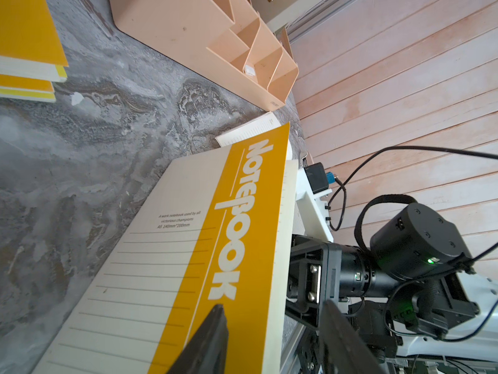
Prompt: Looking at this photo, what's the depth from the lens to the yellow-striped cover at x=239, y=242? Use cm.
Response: 12.8 cm

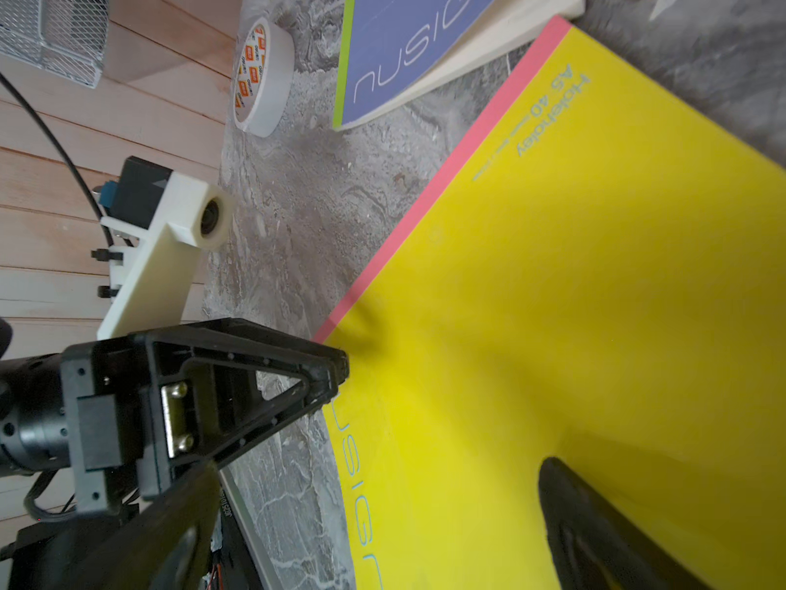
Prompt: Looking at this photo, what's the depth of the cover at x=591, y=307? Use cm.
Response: 10.6 cm

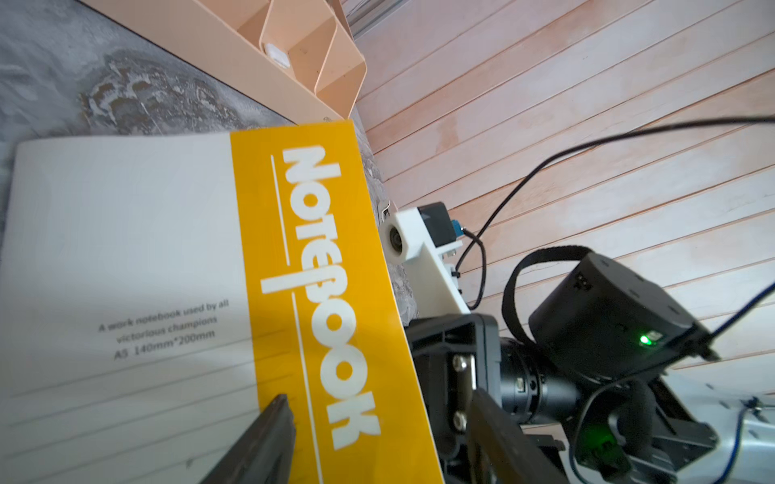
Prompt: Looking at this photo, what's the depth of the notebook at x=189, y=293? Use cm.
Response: 9.8 cm

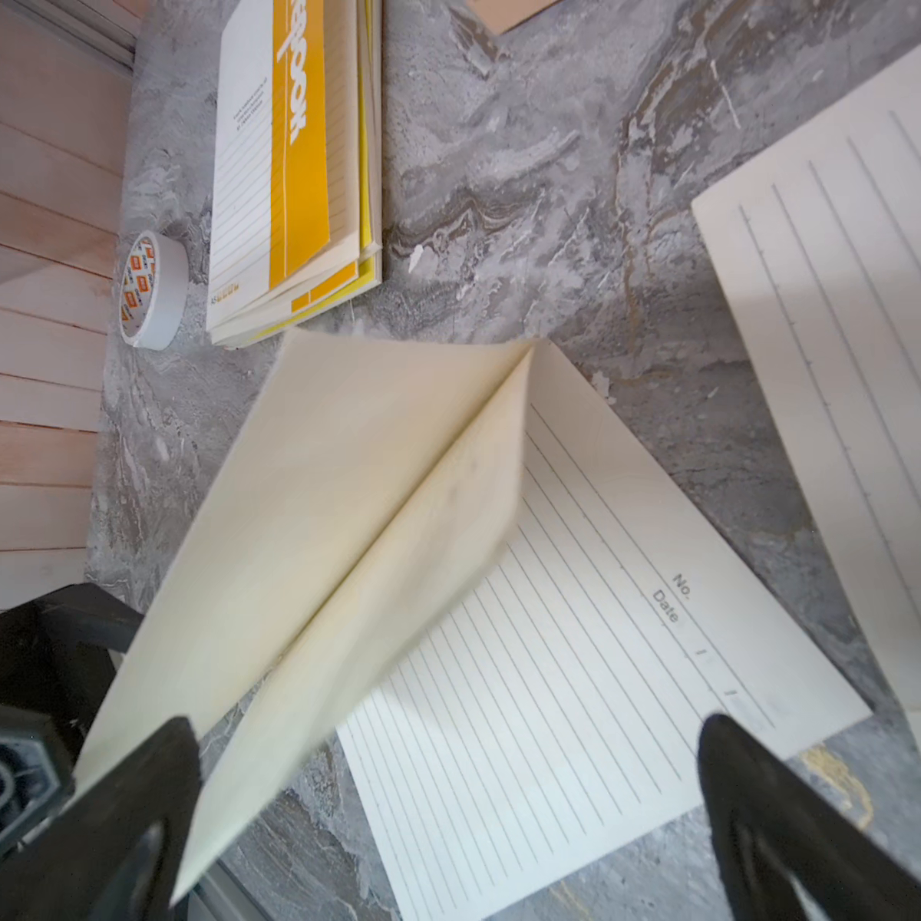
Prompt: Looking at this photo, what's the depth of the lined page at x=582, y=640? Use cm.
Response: 18.1 cm

